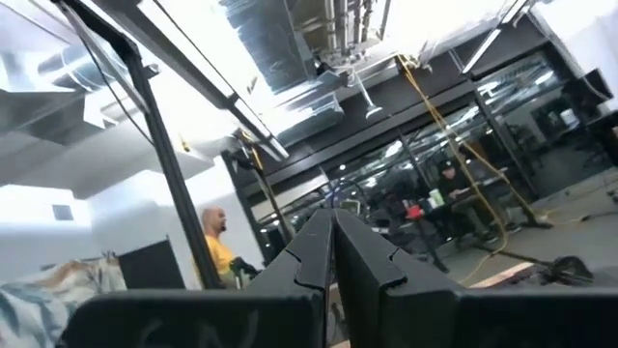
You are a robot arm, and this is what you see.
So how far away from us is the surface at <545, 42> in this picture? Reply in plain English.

4.44 m, roughly.

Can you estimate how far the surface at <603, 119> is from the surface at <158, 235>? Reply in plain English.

About 4.79 m.

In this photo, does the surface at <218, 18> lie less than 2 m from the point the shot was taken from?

no

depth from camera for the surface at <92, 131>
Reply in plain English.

I'd estimate 2.96 m.

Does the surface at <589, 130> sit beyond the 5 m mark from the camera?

no

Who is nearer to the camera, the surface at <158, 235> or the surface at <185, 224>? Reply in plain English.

It looks like the surface at <185, 224> is nearer.

